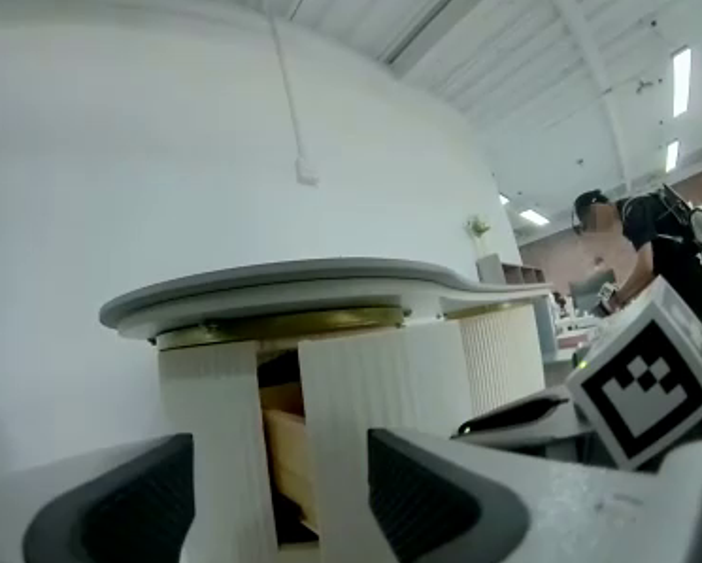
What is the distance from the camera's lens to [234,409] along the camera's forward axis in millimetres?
240

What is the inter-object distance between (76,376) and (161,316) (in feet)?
1.799

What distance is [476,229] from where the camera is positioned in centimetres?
175.3

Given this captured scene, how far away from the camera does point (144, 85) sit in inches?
27.55

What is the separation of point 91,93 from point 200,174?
0.494 meters

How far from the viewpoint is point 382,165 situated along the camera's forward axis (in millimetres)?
1361

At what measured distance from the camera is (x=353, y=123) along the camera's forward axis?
4.367ft

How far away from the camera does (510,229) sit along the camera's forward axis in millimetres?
2310

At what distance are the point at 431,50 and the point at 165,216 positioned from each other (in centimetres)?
199.6

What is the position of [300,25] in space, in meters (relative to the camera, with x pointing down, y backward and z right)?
(-1.568, -1.392, -0.212)

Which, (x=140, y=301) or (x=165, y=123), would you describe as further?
(x=165, y=123)

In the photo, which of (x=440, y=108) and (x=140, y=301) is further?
(x=440, y=108)

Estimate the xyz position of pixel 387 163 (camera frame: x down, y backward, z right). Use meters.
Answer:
(-0.586, -1.398, 0.198)

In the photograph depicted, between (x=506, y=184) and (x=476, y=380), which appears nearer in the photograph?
(x=476, y=380)

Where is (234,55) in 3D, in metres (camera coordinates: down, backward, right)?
(-1.011, -0.992, -0.452)

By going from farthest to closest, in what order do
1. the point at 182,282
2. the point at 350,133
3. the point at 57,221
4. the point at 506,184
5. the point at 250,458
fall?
the point at 506,184, the point at 350,133, the point at 57,221, the point at 250,458, the point at 182,282

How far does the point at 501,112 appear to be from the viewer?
2.686 metres

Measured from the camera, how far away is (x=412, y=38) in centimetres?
170.7

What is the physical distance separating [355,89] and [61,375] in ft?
5.933

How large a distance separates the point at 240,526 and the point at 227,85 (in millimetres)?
1299

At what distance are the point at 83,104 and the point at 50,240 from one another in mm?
489

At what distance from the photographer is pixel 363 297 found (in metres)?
0.226

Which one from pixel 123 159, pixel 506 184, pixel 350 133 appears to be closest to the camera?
pixel 123 159
